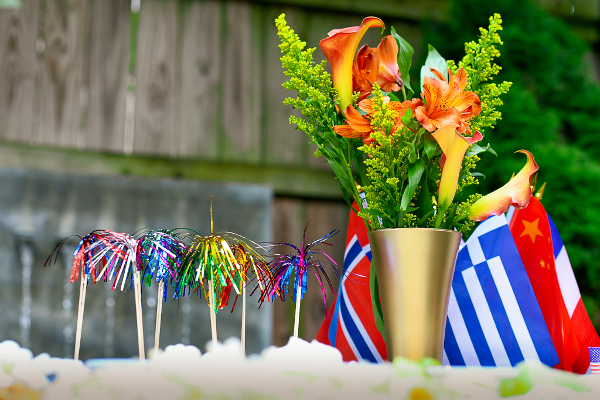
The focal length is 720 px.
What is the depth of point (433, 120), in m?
0.645
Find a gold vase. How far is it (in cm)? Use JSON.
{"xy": [414, 288], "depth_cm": 62.9}
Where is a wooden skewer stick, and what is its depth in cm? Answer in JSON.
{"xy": [139, 313], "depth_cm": 60.9}
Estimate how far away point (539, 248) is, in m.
0.802
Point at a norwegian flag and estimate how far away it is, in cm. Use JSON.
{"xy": [354, 303], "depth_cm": 82.5}
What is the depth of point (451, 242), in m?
0.637
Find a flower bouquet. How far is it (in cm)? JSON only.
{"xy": [405, 150], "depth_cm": 64.9}
